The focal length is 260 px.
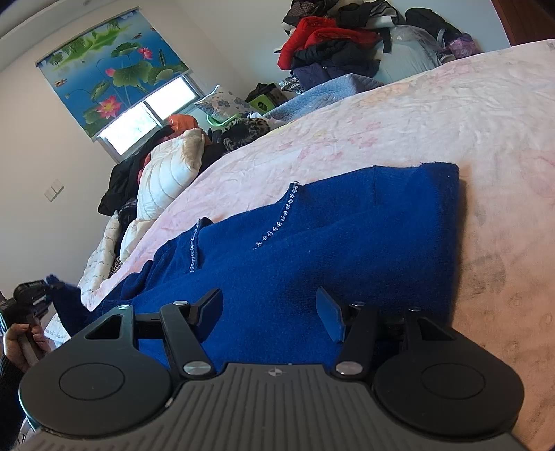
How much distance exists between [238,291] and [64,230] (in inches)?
84.09

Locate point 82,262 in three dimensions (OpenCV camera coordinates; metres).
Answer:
(-1.549, 0.242, 1.660)

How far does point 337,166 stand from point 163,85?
246.6cm

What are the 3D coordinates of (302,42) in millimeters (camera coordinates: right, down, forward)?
(167, -1136, 1234)

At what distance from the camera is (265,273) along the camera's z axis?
19.3 cm

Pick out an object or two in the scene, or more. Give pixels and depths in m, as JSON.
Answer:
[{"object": "beaded neckline", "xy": [281, 222], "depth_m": 0.241}, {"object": "blue sweater", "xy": [347, 236], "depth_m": 0.168}, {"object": "pink bedspread", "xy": [433, 111], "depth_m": 0.221}]

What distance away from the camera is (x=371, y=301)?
0.119m

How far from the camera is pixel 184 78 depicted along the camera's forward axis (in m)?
2.149

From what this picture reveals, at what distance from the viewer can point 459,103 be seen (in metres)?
0.197

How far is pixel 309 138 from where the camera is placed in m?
0.382

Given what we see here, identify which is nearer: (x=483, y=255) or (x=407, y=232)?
(x=483, y=255)

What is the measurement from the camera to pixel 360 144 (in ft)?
0.887

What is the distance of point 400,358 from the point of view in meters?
0.057

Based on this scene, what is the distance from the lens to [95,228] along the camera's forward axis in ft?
5.698

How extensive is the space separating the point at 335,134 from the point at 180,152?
1.768 feet

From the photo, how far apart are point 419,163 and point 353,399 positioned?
0.193 m

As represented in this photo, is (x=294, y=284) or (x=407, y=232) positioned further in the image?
(x=294, y=284)

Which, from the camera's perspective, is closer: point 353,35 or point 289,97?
point 353,35
